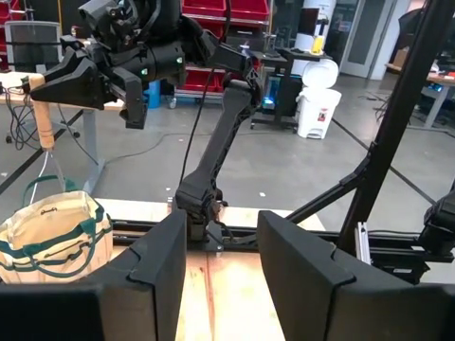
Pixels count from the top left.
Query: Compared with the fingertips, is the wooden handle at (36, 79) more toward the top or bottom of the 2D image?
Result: Top.
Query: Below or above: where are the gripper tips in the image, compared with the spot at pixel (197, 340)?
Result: Above.
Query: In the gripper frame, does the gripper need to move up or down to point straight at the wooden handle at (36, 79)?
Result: Up.
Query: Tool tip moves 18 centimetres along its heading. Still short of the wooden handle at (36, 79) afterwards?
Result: Yes.
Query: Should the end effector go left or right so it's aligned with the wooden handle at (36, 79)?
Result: Left.
